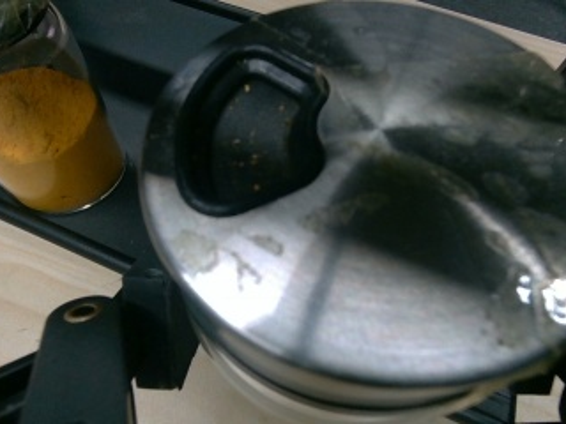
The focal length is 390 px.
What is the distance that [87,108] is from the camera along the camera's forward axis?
0.17 metres

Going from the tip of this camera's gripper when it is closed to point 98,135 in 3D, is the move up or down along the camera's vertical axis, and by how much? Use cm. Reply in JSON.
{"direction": "up", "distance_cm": 4.2}

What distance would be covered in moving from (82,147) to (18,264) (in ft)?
0.30

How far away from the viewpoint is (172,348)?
8.3 centimetres

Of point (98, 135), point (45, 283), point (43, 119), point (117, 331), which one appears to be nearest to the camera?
point (117, 331)

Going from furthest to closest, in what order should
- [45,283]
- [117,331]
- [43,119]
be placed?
[45,283] > [43,119] > [117,331]

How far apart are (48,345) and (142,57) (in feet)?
0.78

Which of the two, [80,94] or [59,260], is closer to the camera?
[80,94]

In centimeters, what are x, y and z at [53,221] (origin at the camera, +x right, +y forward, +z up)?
(-12.5, 21.2, -0.5)

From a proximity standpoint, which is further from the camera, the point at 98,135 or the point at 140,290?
the point at 98,135

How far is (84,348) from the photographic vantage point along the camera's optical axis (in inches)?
2.65

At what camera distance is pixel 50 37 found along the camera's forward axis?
13.6cm

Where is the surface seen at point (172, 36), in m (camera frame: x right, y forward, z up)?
(-0.078, 0.272, 0.124)

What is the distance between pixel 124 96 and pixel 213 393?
0.608 feet

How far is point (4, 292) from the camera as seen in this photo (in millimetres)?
209

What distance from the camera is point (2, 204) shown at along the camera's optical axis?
21.7 centimetres

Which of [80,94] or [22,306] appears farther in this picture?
[22,306]

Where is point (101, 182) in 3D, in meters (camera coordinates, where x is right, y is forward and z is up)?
(-0.096, 0.206, 0.015)

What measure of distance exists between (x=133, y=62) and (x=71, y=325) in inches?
9.10

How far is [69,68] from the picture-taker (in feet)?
0.50

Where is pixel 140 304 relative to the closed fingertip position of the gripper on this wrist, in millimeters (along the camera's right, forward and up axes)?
(-42, -30, -13)

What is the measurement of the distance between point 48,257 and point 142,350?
0.17m

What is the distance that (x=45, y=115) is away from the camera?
15.2 cm

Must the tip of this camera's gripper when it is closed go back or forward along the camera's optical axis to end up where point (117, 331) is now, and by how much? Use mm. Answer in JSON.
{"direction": "back", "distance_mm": 41}

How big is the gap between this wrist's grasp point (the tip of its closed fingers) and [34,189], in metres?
0.15

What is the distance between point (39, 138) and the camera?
158mm
